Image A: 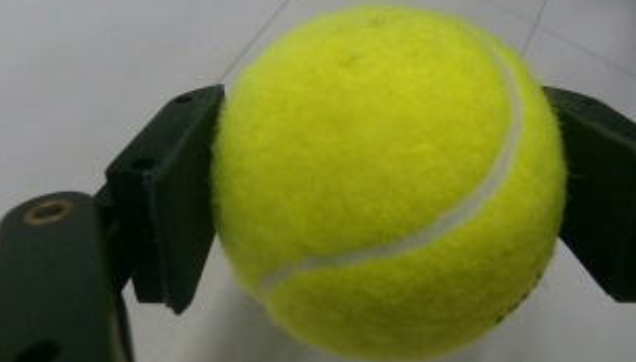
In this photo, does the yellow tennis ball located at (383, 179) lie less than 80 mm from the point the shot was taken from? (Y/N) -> Y
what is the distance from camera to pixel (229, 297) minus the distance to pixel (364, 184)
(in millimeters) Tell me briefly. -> Looks like 80 mm.
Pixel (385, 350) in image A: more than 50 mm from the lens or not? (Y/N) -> Y
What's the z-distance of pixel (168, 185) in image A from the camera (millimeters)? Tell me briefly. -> Around 77 mm.
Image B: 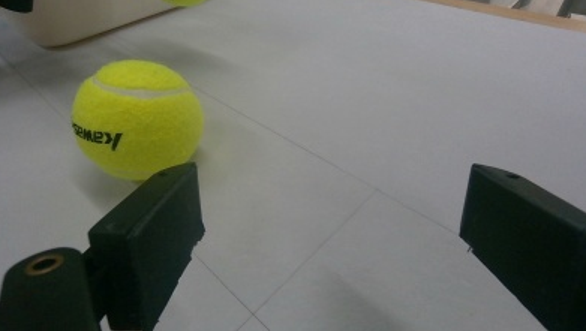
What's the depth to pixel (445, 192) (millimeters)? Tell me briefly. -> 179 mm, roughly.
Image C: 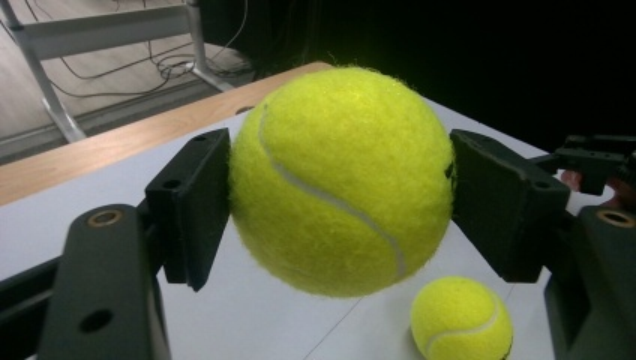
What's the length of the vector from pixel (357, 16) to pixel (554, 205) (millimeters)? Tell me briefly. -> I get 1489 mm.
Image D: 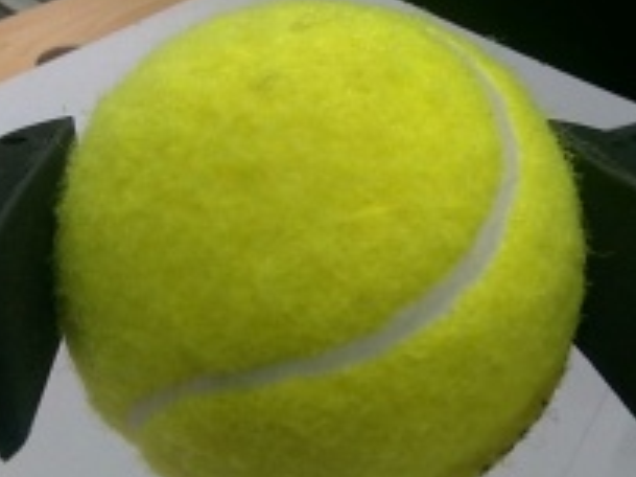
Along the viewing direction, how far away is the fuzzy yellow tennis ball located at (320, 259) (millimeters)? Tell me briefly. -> That's 55 mm.
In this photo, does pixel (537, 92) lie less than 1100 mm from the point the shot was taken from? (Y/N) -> Y
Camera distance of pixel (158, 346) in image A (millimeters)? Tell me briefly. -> About 128 mm from the camera.
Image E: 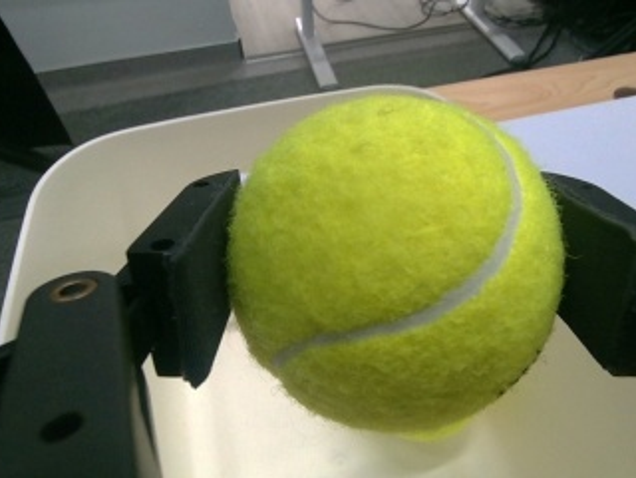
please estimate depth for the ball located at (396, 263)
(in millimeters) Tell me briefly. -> Depth: 54 mm.
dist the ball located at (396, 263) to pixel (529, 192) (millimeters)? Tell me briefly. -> Roughly 24 mm in a straight line.
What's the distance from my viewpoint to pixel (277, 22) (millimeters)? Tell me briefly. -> It's 1872 mm away.
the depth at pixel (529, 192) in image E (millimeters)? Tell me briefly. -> Estimated at 60 mm.
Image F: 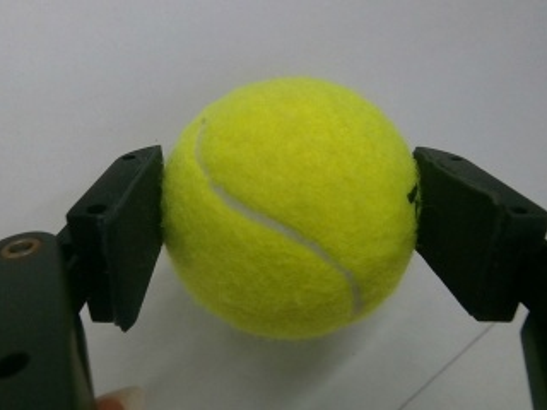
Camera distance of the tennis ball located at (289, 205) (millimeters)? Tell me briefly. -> That's 63 mm.
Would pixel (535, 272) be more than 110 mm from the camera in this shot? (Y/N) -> N
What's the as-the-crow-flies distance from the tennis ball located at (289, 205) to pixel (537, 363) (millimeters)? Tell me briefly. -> Just about 55 mm.
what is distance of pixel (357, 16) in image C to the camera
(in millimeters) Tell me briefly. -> The camera is 1377 mm from pixel (357, 16) in image C.
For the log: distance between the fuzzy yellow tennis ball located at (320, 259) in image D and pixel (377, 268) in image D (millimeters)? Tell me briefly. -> Approximately 5 mm.
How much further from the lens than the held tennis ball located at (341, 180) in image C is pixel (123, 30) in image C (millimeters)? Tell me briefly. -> Estimated 1474 mm.
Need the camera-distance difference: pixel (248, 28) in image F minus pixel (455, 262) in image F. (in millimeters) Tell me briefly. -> By about 99 mm.
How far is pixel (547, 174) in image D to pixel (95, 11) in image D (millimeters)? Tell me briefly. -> Roughly 552 mm.
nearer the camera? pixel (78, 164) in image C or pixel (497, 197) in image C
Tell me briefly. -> Pixel (497, 197) in image C is nearer the lens.
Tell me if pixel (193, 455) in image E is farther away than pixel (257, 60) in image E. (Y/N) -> N
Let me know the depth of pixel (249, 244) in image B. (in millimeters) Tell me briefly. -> It's 163 mm away.
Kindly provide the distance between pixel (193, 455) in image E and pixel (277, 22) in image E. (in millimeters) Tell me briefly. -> Around 1939 mm, point to point.
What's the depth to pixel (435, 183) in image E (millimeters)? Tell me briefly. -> It's about 55 mm away.
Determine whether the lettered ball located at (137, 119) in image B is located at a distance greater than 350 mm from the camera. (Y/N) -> N
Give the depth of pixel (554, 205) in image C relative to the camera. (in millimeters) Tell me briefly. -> The depth is 71 mm.
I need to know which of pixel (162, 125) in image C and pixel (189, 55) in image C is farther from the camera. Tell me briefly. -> It's pixel (189, 55) in image C.
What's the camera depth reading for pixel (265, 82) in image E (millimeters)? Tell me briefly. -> Pixel (265, 82) in image E sits about 1608 mm away.
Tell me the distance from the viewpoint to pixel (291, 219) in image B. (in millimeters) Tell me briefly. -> Roughly 172 mm from the viewpoint.
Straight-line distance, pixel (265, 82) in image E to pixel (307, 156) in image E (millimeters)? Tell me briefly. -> Straight line: 1655 mm.
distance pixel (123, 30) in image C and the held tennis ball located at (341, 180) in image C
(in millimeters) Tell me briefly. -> It's about 1882 mm.
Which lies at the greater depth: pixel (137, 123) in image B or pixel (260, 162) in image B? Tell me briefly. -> Pixel (260, 162) in image B lies farther out.
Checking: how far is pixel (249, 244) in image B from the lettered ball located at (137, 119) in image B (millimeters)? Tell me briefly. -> Straight line: 82 mm.
